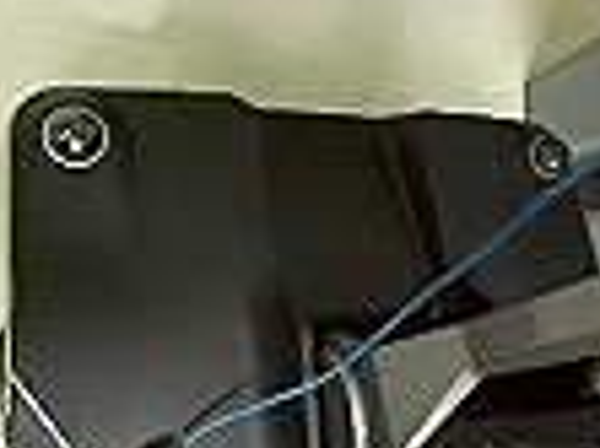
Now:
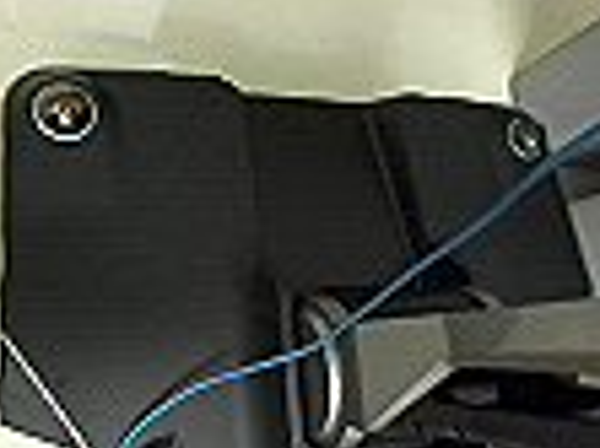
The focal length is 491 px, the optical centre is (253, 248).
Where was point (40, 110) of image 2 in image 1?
[51, 137]
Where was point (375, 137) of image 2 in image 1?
[392, 155]
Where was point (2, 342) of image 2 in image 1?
[13, 385]
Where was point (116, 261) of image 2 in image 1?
[128, 294]
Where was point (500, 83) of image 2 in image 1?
[514, 90]
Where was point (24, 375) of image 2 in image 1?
[35, 417]
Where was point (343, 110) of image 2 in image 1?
[359, 126]
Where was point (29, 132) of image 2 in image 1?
[39, 158]
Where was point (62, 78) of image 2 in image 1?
[71, 100]
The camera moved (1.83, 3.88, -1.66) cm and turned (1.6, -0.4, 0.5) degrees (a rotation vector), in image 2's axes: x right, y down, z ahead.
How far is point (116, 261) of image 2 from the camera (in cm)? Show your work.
Match in image 1: (128, 294)
Lens distortion: small
Without the rotation = (128, 294) rotated by (-1.6, 0.4, -0.5) degrees = (132, 309)
Disparity in y = 309 - 261 = 48 px
Pixels from centre = 309 - 248 = 61 px
Depth = (focal length * move down - pixels from centre * move ahead) / disparity = (491 * 3.88 - 61 * (-1.66)) / 48 = (1905.08 - (-101.26)) / 48 = 2006.34 / 48 = 41.8 cm
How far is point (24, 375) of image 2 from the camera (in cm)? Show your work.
Match in image 1: (35, 417)
Lens distortion: small
Without the rotation = (35, 417) rotated by (-1.6, 0.4, -0.5) degrees = (38, 434)
Disparity in y = 434 - 375 = 59 px
Pixels from centre = 434 - 248 = 186 px
Depth = (focal length * move down - pixels from centre * move ahead) / disparity = (491 * 3.88 - 186 * (-1.66)) / 59 = (1905.08 - (-308.76)) / 59 = 2213.84 / 59 = 37.5 cm
